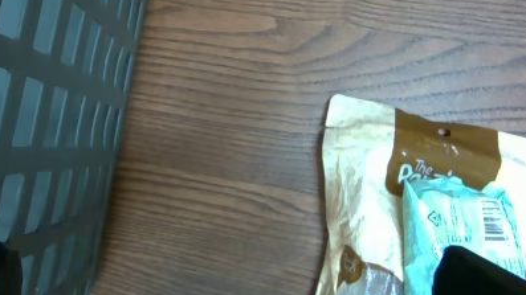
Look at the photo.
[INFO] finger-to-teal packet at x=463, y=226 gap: 207 mm
